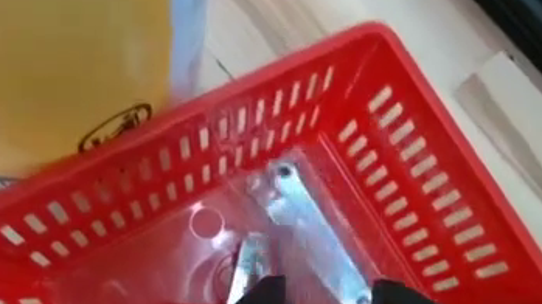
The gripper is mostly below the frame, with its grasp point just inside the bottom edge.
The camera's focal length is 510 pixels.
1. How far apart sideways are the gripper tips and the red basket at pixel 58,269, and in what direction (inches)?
3.5 inches left
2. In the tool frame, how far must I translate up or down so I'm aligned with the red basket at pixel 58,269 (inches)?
1.0 inches down
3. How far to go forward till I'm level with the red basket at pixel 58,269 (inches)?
2.4 inches
